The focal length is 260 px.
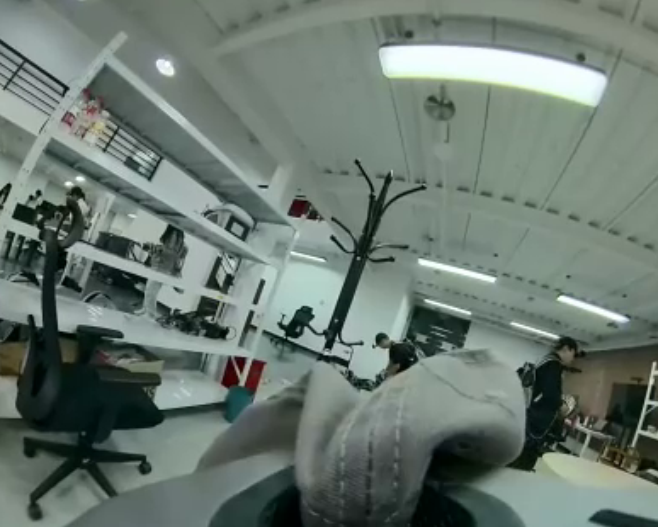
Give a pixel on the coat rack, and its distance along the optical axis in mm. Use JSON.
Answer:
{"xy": [357, 267], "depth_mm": 916}

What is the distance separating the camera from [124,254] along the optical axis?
15.737ft

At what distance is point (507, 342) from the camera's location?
4844 millimetres

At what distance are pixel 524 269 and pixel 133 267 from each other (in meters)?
4.40

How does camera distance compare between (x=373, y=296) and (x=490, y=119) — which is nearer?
(x=490, y=119)

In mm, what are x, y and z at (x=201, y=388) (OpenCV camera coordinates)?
(-1114, 1019, 1908)

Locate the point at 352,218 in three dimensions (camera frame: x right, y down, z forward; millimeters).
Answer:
(376, -731, 4164)

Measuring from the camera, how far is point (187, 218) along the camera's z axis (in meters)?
1.56

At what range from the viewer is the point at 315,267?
574.1cm

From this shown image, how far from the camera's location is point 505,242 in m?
2.88

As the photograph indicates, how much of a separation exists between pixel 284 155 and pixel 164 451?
277.2 cm

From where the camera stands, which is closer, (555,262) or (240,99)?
(240,99)

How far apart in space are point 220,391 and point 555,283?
462.2 centimetres

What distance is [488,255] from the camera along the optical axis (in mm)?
3400

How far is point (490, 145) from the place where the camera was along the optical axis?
1.80m

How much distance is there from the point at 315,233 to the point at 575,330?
6204mm

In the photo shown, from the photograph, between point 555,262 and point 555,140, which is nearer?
point 555,140

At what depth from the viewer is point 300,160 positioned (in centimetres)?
290.5
